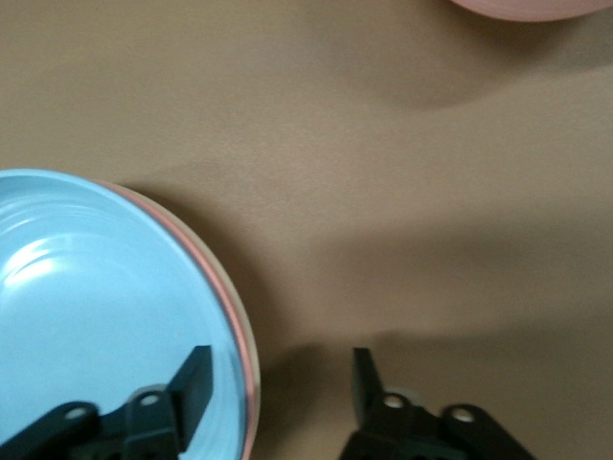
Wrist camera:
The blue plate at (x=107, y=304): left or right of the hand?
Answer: left
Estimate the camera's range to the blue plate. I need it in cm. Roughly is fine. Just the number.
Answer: 20
